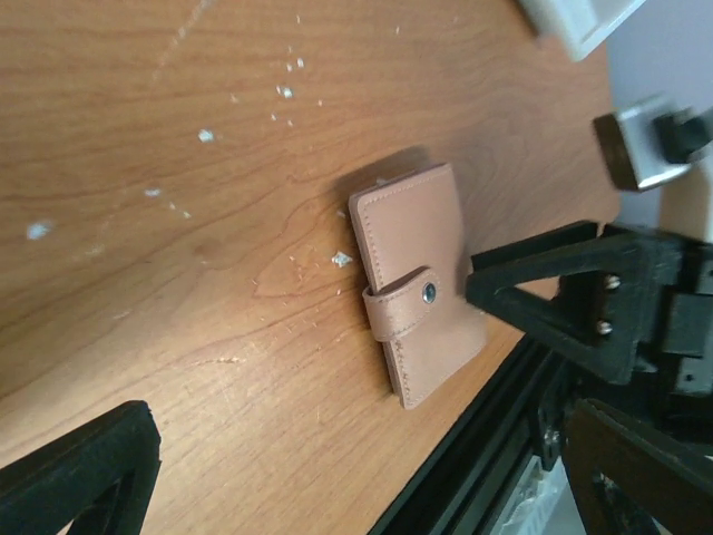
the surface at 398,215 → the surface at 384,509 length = 14.4 cm.
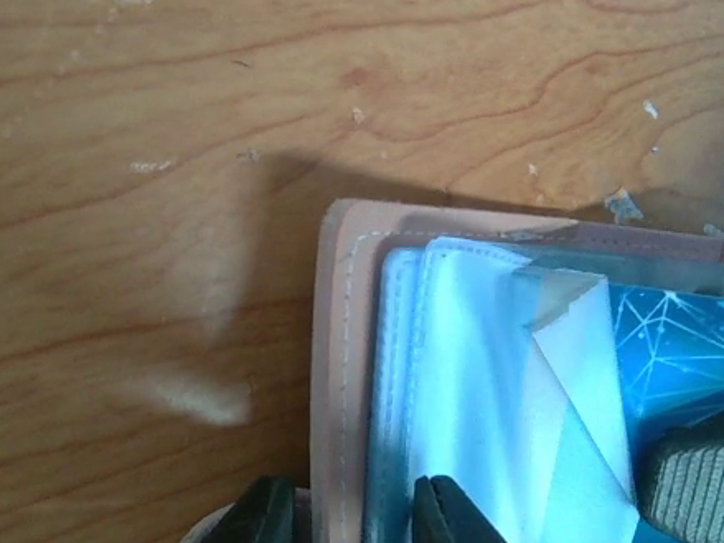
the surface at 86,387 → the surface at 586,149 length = 9.3 cm.
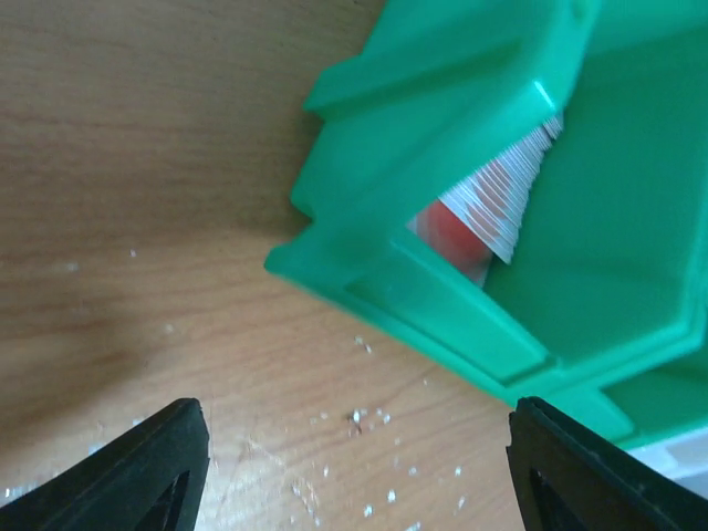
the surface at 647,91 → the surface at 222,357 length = 19.6 cm.
